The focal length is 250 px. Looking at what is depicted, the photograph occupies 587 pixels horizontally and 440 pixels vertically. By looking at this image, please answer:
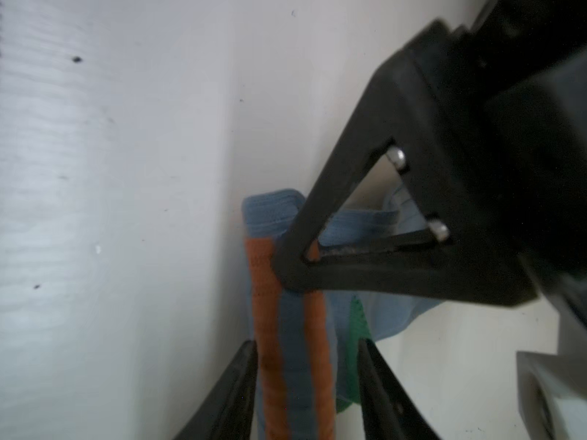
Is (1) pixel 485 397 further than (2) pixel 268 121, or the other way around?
(1) pixel 485 397

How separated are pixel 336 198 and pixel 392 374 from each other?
5.3 centimetres

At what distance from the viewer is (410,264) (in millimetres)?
72

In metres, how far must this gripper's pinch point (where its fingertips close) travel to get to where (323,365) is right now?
0.012

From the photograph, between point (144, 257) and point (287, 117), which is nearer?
point (144, 257)

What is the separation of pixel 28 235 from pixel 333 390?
12.1cm

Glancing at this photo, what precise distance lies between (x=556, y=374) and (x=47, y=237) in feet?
0.574

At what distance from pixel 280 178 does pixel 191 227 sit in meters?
0.047

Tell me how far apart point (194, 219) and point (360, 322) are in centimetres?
9.5

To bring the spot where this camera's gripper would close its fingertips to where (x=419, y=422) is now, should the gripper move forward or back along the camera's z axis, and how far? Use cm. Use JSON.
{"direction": "back", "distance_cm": 3.7}

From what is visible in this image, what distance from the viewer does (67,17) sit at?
0.086m

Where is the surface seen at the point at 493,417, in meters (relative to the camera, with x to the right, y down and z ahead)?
(0.222, 0.205, 0.266)

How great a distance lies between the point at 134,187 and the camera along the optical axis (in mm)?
98

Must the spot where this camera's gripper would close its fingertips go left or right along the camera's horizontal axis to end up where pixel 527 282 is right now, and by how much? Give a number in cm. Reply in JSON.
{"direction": "right", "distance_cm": 4.8}

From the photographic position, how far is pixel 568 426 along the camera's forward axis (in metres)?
0.070

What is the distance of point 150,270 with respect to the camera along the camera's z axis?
103 millimetres

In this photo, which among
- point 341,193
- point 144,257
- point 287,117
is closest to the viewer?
point 341,193

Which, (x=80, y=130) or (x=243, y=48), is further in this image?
(x=243, y=48)

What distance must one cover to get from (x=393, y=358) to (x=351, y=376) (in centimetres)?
7.1

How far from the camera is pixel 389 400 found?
0.065m

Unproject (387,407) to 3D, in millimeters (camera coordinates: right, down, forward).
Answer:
(24, 45, 63)

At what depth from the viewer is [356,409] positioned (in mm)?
163

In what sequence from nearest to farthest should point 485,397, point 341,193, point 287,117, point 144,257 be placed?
1. point 341,193
2. point 144,257
3. point 287,117
4. point 485,397

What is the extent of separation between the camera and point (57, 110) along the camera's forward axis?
0.087 m

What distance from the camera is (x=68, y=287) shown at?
3.63 inches

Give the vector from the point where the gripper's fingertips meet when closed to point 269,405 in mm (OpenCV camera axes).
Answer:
(-13, 20, 3)

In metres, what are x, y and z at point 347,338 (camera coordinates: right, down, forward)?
(0.028, 0.057, 0.126)
